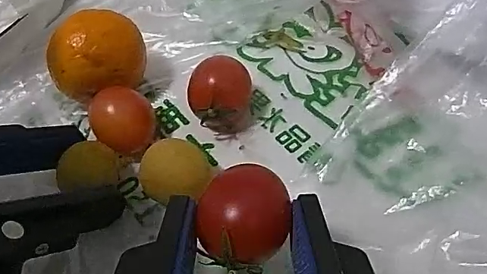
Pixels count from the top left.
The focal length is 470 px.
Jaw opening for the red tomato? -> That'd be about 2.5 cm.
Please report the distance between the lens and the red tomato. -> 11.1 cm or so.
